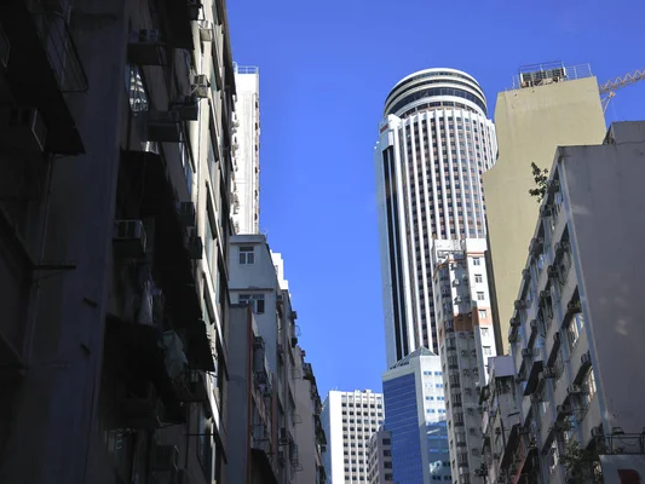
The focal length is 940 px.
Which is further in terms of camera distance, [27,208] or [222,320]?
[222,320]

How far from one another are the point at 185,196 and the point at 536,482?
31222 mm

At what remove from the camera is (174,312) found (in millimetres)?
21252

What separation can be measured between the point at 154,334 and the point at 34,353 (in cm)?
291

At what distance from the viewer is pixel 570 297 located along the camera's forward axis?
36.5 m

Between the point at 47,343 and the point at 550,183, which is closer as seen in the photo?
the point at 47,343

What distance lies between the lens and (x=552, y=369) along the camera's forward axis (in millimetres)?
41062

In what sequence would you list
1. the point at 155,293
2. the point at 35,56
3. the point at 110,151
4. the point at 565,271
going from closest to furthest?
the point at 35,56
the point at 110,151
the point at 155,293
the point at 565,271

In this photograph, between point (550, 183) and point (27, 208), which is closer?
point (27, 208)

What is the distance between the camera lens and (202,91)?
81.5ft

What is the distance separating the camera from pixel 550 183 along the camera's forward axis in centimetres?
3857

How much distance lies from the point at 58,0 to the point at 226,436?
23.1 meters

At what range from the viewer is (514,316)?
169ft

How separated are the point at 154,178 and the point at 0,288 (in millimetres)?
5299

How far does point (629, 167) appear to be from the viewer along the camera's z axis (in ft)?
119

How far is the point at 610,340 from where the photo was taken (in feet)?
109

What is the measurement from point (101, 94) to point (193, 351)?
8.68 metres

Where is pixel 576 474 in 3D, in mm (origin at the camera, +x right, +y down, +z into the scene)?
(9120, 8360, 33758)

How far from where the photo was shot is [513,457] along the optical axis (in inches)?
2202

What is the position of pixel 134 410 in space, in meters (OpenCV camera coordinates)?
(-3.14, 2.82, 15.80)

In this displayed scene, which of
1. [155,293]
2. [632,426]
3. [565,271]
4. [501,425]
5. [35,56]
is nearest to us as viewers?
[35,56]

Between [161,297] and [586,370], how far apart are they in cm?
2164

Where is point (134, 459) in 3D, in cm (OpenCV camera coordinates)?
(-339, 393, 1708)
